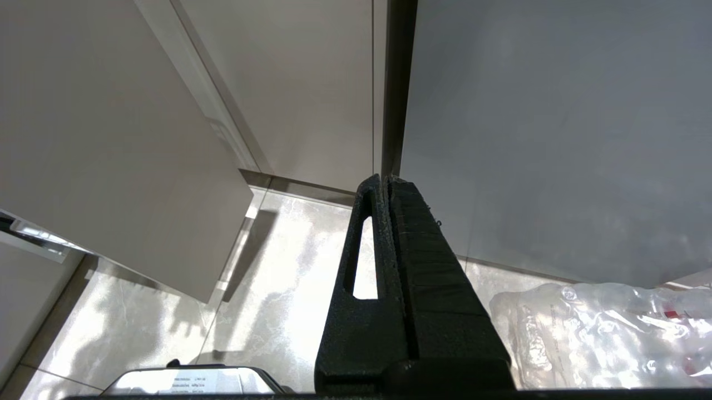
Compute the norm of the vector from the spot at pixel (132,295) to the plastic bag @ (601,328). I get 108.7 cm.
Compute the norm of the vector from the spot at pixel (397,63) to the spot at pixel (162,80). I get 37.0 cm.
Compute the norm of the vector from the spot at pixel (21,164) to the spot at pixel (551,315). I get 91.4 cm.
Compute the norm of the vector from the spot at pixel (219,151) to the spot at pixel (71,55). I get 35.5 cm.
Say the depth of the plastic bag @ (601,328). 70.7 cm, roughly.
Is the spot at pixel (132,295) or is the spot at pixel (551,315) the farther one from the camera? Probably the spot at pixel (132,295).
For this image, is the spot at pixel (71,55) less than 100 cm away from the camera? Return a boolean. true
